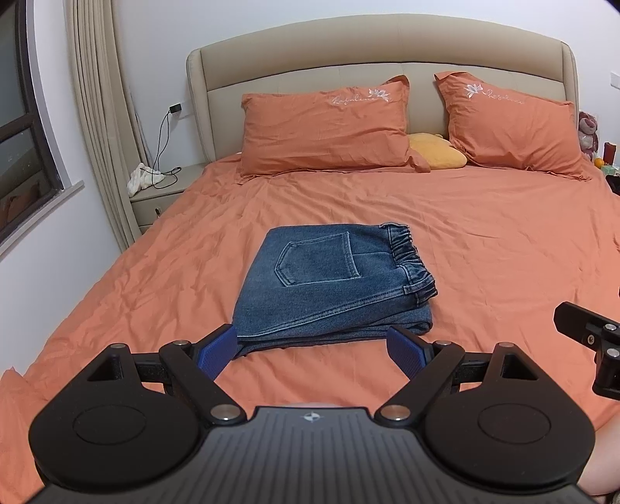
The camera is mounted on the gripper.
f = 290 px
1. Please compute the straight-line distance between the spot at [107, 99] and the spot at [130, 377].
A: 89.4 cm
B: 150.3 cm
B
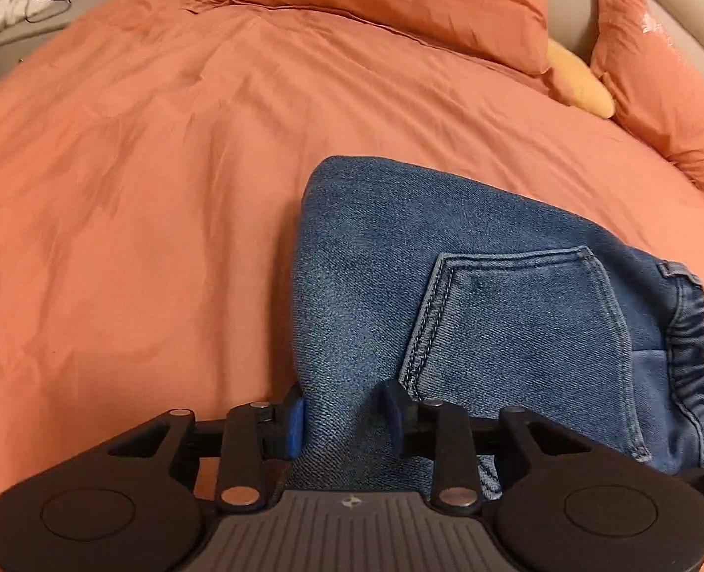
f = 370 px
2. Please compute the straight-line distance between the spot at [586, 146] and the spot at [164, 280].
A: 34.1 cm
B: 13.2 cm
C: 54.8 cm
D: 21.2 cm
C
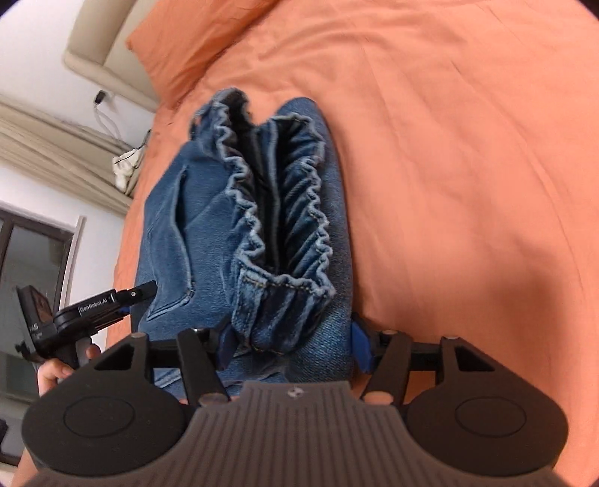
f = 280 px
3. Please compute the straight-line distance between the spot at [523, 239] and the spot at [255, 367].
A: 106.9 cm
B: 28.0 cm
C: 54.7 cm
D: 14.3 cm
D
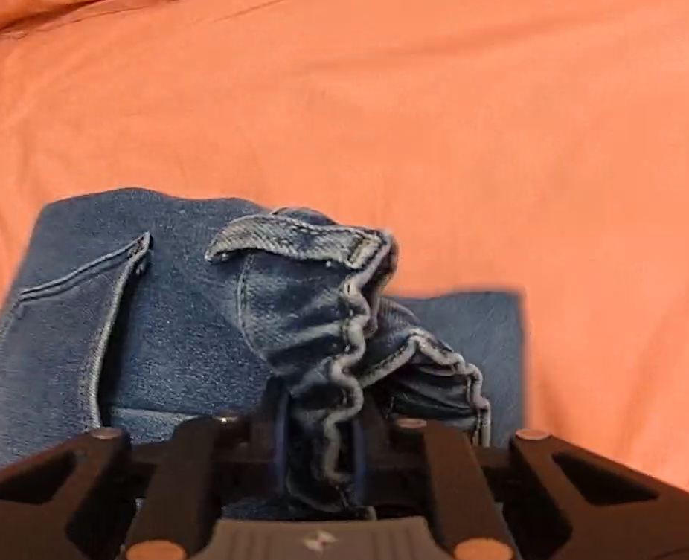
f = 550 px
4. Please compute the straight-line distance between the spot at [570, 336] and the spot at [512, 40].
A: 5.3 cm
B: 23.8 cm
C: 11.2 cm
B
